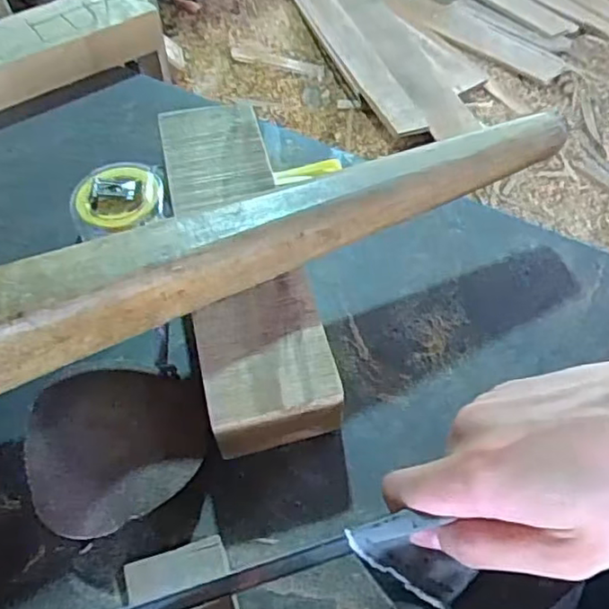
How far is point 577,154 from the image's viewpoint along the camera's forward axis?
1.61 m

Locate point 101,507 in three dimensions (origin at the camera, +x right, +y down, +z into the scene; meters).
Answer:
(-0.095, 0.096, 0.296)

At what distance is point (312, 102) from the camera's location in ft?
5.83

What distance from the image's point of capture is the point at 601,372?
26.1 cm

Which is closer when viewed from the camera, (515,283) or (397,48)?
(515,283)

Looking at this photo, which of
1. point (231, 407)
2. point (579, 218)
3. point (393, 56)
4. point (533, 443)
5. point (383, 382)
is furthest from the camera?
point (393, 56)

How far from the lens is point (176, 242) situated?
0.31 meters

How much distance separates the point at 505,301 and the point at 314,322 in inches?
5.13

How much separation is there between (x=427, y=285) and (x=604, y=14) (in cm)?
197.2

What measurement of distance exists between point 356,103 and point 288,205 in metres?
1.52

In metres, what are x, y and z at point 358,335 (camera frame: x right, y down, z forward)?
(0.032, 0.018, 0.371)

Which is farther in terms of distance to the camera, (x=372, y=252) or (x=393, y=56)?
(x=393, y=56)

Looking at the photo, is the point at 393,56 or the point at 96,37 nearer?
the point at 96,37

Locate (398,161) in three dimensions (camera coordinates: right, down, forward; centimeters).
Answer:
(5.2, -8.0, 35.0)

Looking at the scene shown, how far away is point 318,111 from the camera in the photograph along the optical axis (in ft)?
5.77

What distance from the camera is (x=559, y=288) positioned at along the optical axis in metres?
0.39

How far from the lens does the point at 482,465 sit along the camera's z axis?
0.24 metres

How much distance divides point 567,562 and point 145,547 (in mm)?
189

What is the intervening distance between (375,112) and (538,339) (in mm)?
1443

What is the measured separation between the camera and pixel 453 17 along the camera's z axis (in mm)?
1977

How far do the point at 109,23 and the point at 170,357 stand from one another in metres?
0.33

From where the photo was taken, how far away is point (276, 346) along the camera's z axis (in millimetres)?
321

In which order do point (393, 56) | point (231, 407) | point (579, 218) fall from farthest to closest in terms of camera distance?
point (393, 56)
point (579, 218)
point (231, 407)
